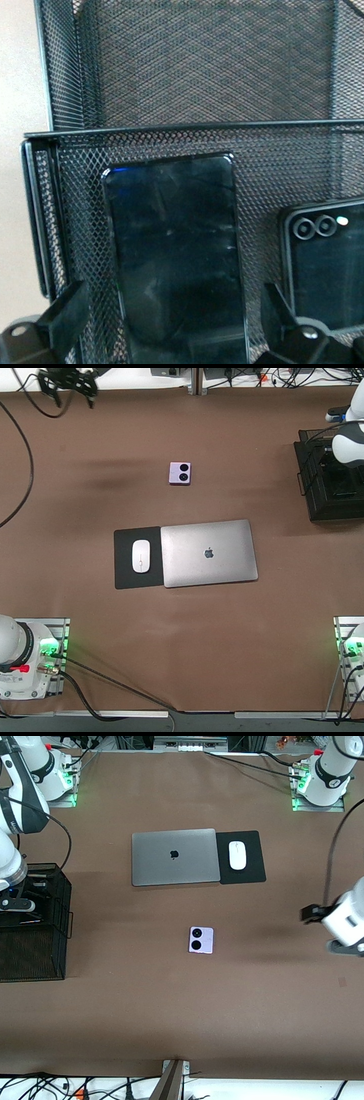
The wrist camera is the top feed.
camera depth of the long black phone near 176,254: 17.3 cm
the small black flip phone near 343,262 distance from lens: 17.1 cm
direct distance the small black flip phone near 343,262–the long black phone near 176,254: 10.1 cm
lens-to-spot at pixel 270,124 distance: 14.6 cm
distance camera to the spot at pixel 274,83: 29.3 cm
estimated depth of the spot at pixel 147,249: 17.1 cm
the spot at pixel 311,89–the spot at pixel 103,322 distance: 28.4 cm
